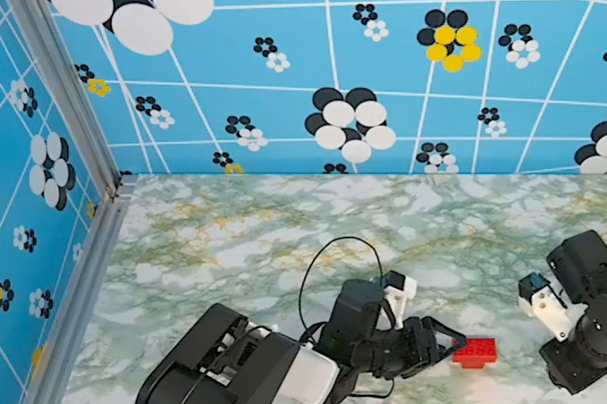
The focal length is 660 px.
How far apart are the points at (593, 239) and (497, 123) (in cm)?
51.0
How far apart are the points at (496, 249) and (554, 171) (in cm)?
23.5
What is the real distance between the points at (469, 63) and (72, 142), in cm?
69.8
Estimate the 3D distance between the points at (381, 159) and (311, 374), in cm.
60.0
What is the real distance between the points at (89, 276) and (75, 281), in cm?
4.7
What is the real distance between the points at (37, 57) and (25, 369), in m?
0.48
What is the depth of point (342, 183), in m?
1.23
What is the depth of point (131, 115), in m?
1.16
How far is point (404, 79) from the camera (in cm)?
111.9
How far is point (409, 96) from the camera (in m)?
1.14
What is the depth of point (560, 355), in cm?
77.8
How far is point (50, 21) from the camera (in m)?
1.00
